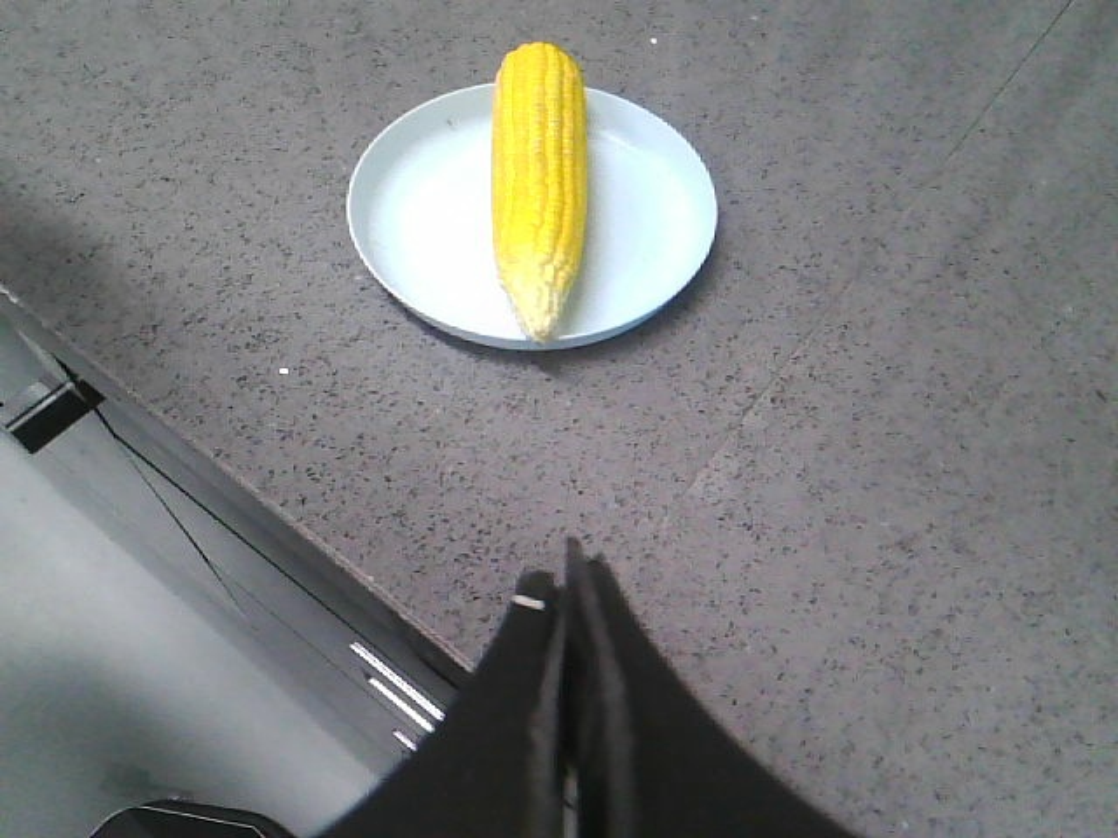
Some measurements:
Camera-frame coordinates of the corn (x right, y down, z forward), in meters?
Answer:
[-0.008, -0.148, 0.424]
